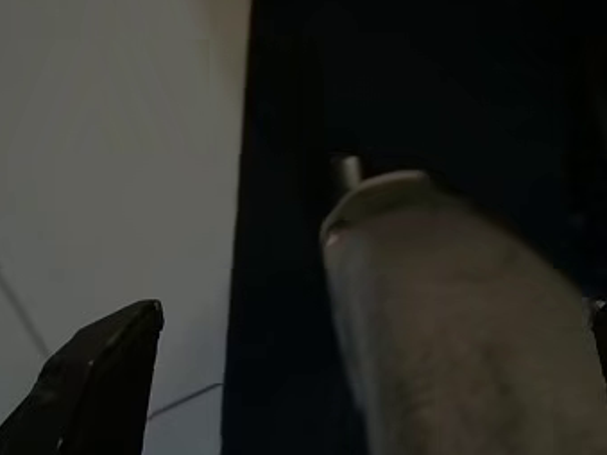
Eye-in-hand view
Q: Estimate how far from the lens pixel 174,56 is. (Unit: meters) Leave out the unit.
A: 0.610
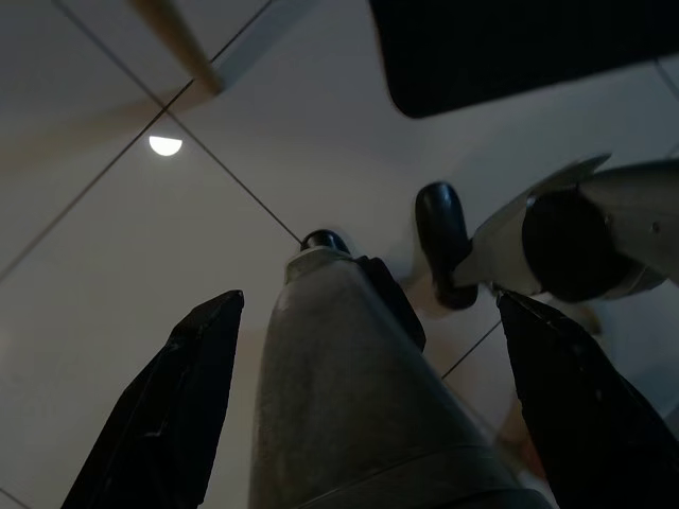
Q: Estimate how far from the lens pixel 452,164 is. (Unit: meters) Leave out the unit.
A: 0.636
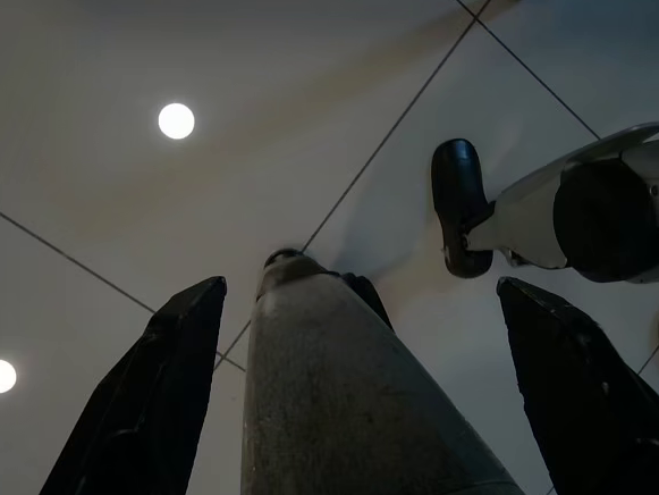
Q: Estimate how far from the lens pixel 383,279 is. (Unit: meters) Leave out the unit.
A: 0.664
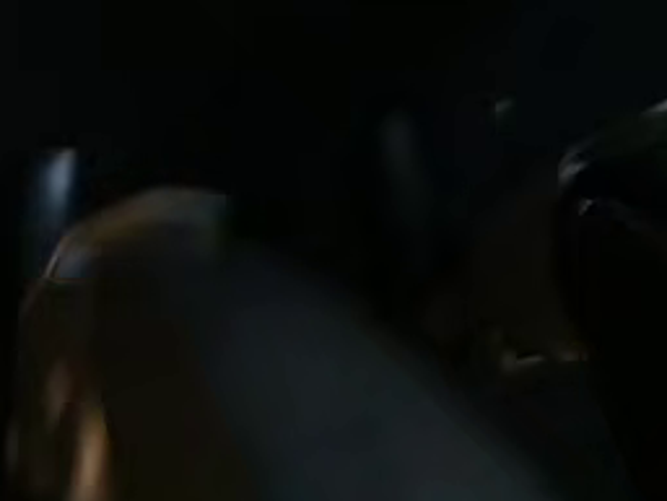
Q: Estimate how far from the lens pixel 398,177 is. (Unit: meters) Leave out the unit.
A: 0.639
